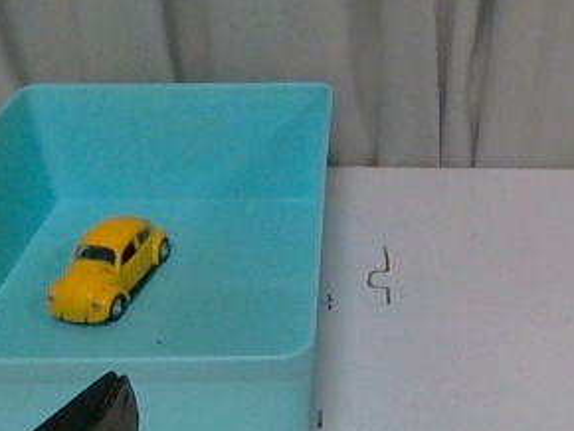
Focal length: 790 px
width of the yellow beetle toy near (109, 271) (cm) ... 4.5
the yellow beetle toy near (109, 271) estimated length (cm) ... 8.3
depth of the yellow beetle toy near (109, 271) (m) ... 0.499
